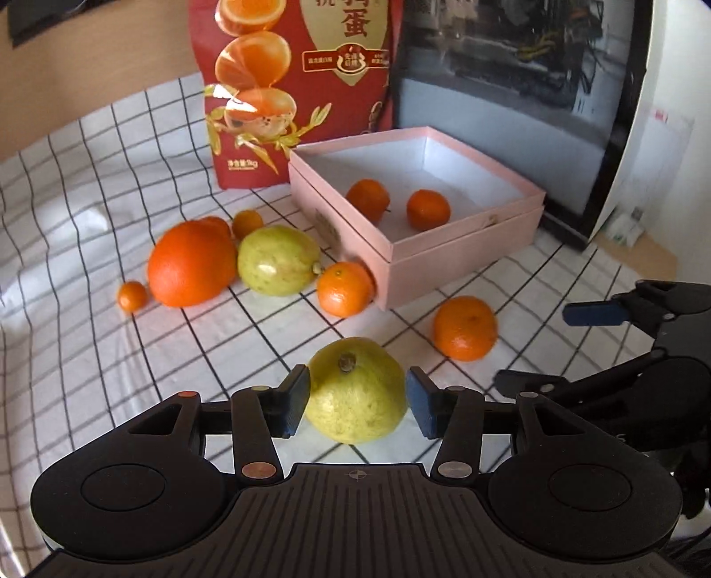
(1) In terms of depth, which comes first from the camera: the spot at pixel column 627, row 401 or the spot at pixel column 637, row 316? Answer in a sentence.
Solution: Between the spot at pixel column 637, row 316 and the spot at pixel column 627, row 401, the nearer to the camera turns out to be the spot at pixel column 627, row 401.
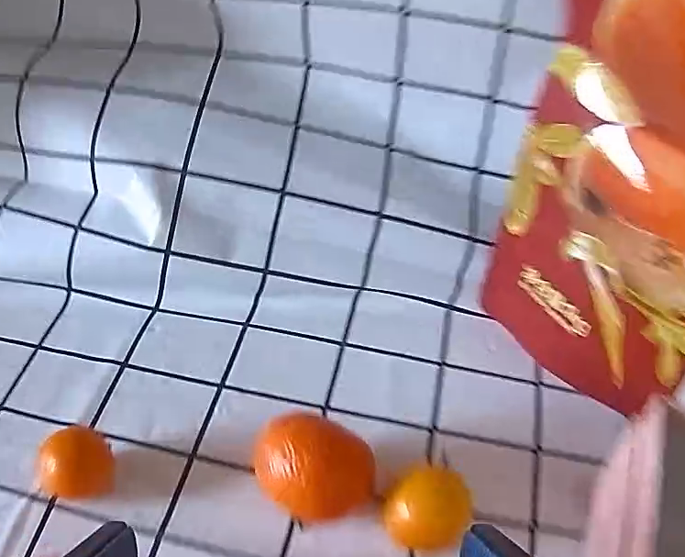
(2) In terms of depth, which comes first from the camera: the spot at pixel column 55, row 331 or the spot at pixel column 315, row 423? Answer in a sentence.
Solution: Between the spot at pixel column 315, row 423 and the spot at pixel column 55, row 331, the nearer to the camera turns out to be the spot at pixel column 315, row 423.
